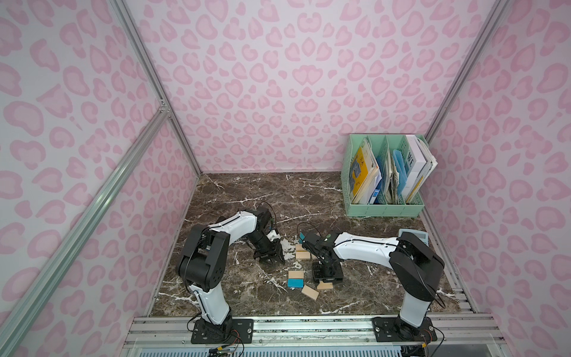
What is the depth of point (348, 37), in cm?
80.1
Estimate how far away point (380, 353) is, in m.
0.71
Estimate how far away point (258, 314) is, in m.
0.79
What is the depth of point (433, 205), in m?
1.10
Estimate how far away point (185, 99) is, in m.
0.95
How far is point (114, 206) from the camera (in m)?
0.72
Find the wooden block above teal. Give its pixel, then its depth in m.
(292, 274), 0.868 m
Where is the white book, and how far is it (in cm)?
(420, 163), 90.1 cm
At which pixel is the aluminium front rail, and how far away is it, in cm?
(456, 332), 74.5 cm
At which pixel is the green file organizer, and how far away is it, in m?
(385, 174), 0.940 m
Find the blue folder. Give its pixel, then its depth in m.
(400, 167), 0.904 m
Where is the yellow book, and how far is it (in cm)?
(364, 166), 97.1 cm
